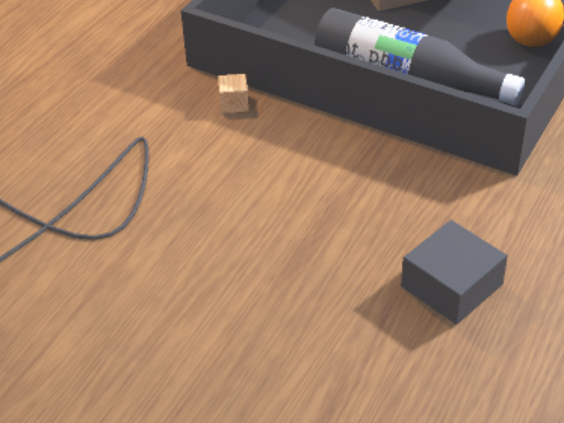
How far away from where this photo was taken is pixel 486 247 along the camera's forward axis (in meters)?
0.918

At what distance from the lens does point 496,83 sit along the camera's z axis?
1082mm

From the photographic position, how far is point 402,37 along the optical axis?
3.655 ft

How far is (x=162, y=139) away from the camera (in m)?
1.099

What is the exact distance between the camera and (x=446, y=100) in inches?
40.41

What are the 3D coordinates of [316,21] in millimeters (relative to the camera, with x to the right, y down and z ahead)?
(42, -228, 1244)

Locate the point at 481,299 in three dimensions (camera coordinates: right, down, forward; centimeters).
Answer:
(17.6, 7.8, 91.8)

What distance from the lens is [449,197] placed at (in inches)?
40.26

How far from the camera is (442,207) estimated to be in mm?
1012

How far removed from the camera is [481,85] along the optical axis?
108.9 centimetres

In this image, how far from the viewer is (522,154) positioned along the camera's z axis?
1028 mm
